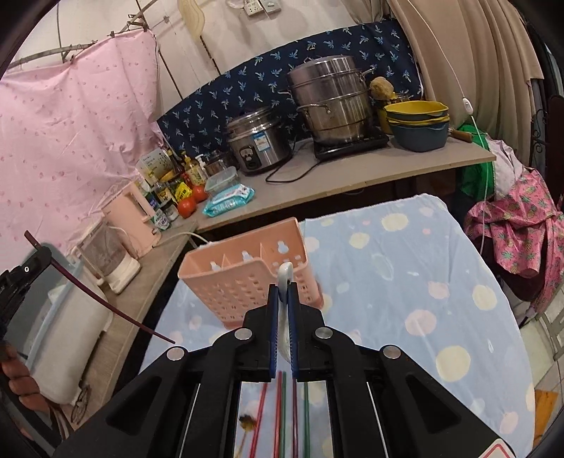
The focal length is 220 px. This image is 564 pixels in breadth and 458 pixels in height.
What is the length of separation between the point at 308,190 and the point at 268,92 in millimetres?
664

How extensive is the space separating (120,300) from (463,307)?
2.699ft

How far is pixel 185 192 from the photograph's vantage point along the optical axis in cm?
98.9

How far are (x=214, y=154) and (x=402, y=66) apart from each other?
105.7 centimetres

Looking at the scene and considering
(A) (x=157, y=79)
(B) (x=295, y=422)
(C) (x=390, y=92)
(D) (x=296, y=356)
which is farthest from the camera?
(A) (x=157, y=79)

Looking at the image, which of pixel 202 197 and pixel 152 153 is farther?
pixel 152 153

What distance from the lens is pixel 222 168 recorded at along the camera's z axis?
106.1cm

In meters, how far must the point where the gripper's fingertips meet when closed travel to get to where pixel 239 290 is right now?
0.184

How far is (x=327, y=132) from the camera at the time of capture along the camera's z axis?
27.81 inches

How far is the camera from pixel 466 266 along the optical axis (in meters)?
0.275

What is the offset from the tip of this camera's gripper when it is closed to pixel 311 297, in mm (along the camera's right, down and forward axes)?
(42, 58, 199)

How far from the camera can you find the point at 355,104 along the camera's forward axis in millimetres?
617

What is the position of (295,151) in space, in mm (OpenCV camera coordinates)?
(59, -418, 1011)

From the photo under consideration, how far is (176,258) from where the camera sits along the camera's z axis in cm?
60.0

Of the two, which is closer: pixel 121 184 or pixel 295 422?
pixel 295 422

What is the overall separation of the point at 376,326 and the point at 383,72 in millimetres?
1054

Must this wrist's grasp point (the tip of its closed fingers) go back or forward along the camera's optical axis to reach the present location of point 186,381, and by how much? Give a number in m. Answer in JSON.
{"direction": "back", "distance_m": 0.075}

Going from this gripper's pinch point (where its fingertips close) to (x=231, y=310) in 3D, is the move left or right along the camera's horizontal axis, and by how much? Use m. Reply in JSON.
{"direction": "left", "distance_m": 0.085}

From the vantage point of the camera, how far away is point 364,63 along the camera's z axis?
75.4 cm

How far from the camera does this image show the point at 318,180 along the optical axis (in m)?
0.661

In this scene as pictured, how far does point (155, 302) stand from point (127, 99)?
1040mm

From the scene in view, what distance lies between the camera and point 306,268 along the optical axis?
291mm

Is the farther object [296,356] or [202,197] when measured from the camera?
[202,197]

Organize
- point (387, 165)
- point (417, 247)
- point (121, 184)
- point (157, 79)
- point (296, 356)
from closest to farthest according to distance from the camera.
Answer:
point (296, 356) < point (417, 247) < point (387, 165) < point (121, 184) < point (157, 79)

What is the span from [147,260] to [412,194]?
3.144 ft

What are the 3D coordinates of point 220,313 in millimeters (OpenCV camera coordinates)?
(-107, 129, 344)

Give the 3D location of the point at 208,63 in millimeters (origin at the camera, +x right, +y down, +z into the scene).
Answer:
(-423, -984, 892)
